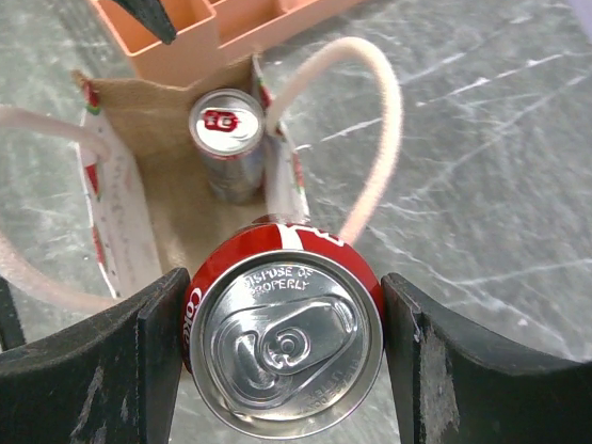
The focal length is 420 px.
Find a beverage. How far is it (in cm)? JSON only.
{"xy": [227, 119], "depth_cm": 29.7}
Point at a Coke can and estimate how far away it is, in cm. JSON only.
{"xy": [282, 330], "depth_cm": 11.4}
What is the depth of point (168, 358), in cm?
11.3
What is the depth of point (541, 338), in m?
0.431
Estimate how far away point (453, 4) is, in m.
0.503
